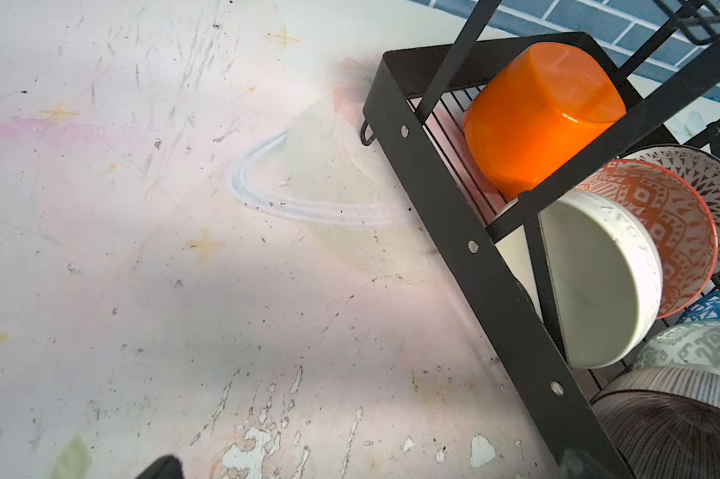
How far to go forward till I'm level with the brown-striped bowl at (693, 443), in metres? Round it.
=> Around 0.10m to go.
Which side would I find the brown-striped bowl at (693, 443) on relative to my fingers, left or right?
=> Going by the photo, right.
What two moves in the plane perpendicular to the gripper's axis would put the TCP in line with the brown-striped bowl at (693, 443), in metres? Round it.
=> Move 0.21m right and 0.12m down.
